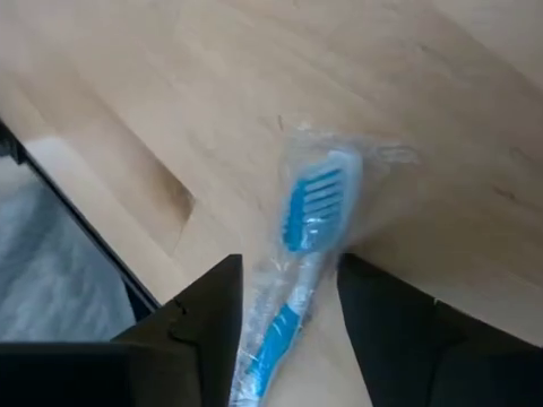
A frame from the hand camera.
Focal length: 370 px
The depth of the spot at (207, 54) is 9.5cm.
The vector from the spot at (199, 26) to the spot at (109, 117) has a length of 5.9cm.
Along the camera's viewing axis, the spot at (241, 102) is 9.6cm out.
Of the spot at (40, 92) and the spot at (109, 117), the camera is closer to the spot at (109, 117).
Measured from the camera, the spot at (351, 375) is 11.8cm away.
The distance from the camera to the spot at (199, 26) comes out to 9.2cm.
